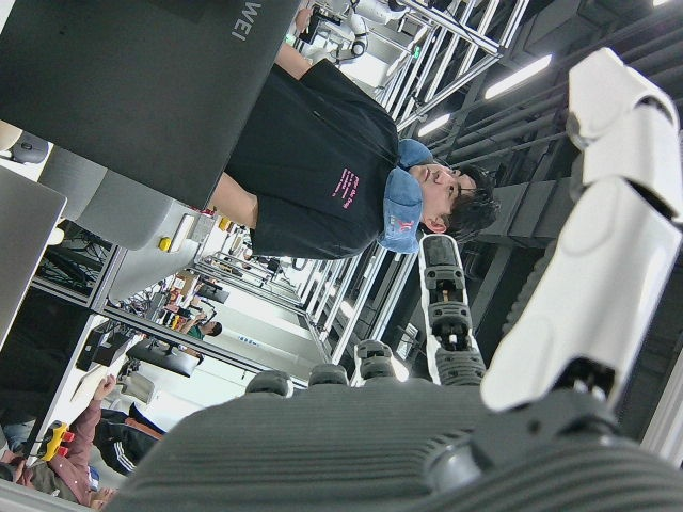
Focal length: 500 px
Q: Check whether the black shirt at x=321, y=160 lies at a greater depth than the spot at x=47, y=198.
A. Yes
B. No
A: A.
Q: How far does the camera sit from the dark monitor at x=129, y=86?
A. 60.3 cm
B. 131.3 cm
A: A.
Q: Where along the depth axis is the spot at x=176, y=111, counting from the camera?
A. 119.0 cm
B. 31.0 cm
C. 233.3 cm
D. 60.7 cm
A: D.
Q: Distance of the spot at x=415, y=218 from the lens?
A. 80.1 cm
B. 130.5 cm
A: B.
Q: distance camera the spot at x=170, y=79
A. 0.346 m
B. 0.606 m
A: B.
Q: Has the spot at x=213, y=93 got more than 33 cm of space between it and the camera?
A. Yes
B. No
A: A.
